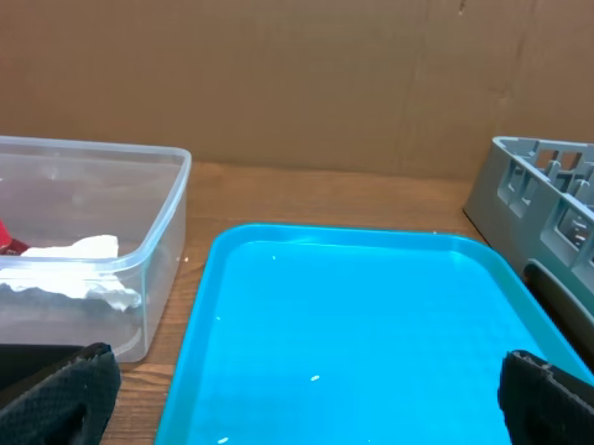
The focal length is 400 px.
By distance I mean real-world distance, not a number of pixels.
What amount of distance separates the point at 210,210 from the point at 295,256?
13.6 cm

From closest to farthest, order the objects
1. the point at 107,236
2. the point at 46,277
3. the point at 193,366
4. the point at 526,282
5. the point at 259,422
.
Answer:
the point at 46,277 < the point at 259,422 < the point at 193,366 < the point at 107,236 < the point at 526,282

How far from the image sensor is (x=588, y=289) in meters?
0.323

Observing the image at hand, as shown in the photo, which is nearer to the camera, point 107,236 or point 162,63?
point 107,236

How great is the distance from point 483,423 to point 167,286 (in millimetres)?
259

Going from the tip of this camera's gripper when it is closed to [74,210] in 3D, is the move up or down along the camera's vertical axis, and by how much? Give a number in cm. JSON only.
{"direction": "up", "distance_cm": 4.6}

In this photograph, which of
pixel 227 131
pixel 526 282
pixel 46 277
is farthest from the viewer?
pixel 227 131

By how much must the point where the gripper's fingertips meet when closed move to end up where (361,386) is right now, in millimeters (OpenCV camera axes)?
(44, 82, 188)

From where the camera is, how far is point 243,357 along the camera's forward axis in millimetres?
298

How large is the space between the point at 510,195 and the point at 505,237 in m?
0.048

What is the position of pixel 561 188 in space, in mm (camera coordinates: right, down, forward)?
(362, -47, 534)

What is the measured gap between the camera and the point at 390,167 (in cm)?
62.2

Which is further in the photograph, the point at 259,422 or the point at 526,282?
the point at 526,282

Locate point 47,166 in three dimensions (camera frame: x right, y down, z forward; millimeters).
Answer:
(-233, -53, 382)

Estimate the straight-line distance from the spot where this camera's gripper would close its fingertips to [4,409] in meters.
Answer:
0.058

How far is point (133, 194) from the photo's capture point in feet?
1.303

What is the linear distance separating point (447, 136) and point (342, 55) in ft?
0.661

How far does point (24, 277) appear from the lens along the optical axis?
0.764 feet

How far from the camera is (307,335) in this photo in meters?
0.322

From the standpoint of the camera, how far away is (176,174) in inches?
15.01

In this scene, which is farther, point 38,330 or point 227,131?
point 227,131

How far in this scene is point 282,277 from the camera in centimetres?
38.4

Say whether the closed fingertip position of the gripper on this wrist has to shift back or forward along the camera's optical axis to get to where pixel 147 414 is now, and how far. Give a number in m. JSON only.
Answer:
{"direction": "forward", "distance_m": 0.163}

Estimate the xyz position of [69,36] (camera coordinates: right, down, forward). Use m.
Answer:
(-0.292, -0.240, 0.523)

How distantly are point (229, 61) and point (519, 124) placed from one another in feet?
1.423

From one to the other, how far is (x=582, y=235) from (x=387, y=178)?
1.002 feet

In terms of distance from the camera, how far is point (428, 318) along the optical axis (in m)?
0.348
